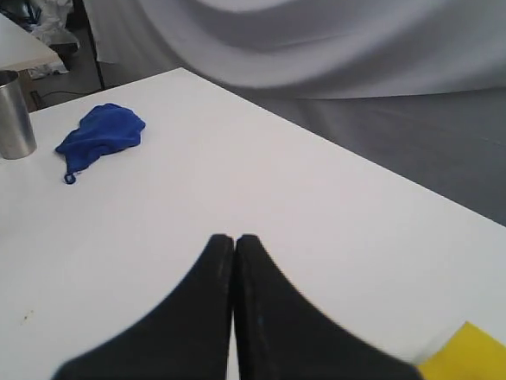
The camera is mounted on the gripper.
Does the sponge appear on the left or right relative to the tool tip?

Right.

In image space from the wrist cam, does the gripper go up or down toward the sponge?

Down.

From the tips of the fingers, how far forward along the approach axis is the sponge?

7.4 in.

